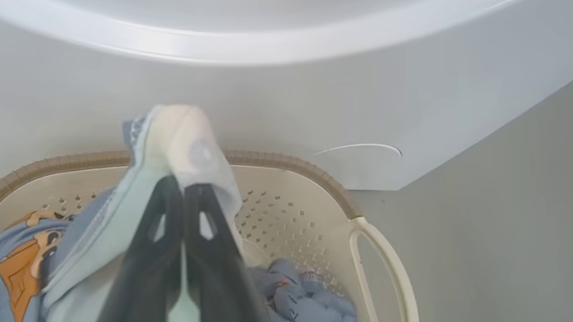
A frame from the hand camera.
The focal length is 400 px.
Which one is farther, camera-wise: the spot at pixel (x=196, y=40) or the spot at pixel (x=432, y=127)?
spot at pixel (x=432, y=127)
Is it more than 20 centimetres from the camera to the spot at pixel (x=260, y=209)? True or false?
True
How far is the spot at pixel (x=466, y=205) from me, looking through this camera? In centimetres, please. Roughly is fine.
56
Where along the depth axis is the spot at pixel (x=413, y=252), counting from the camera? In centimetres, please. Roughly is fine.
50
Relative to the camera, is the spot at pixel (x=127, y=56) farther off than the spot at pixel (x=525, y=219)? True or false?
False
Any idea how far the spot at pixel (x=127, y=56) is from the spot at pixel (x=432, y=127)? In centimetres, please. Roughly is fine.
26
